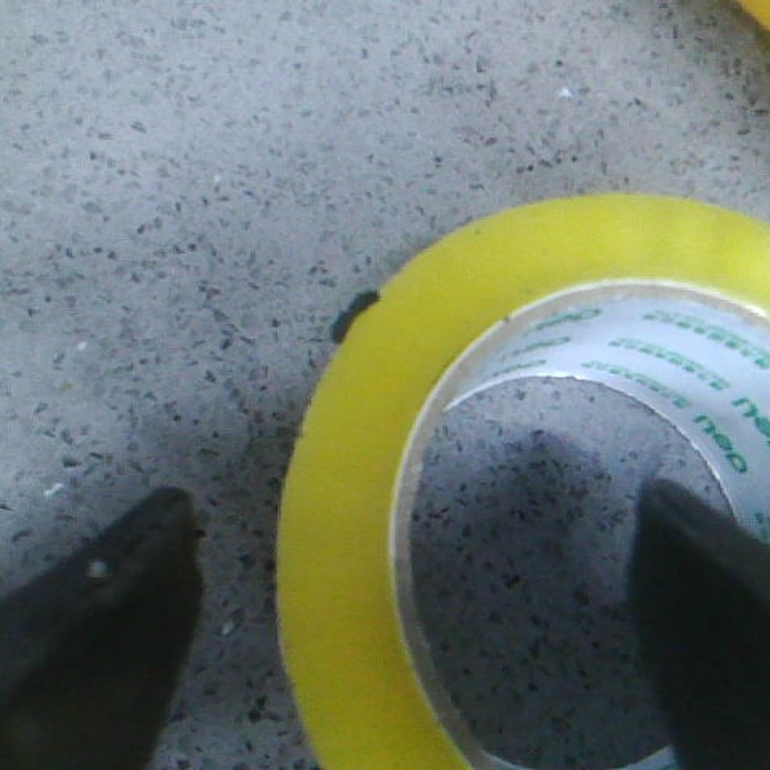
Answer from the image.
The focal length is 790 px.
[request] How far is the tape seen at (356,483) laterally from where the fingertips are? (Unit: metres) Just the number. Use signs: + is right.
[reply] -0.007
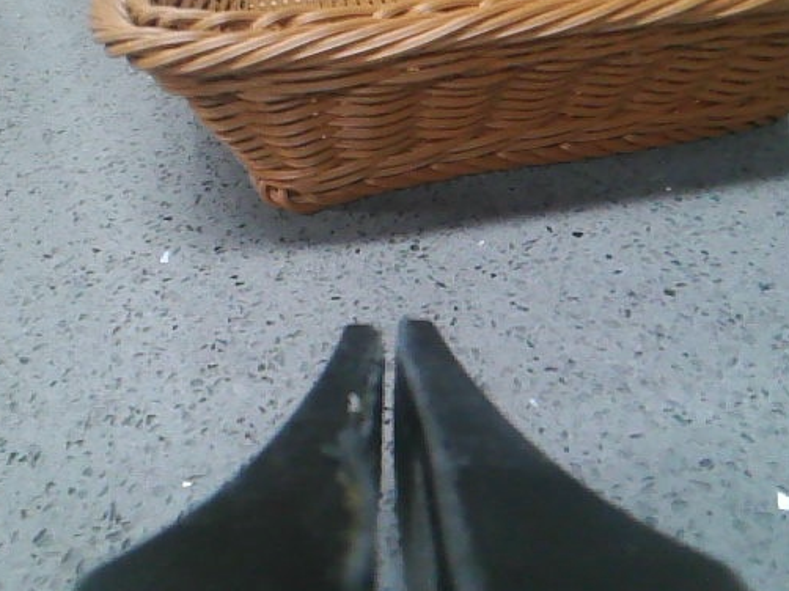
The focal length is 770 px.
[request] How far is the brown basket seen at (508,85) laterally from where the fingertips are? (Unit: metres) Just the number. Positive means right.
[reply] +0.032
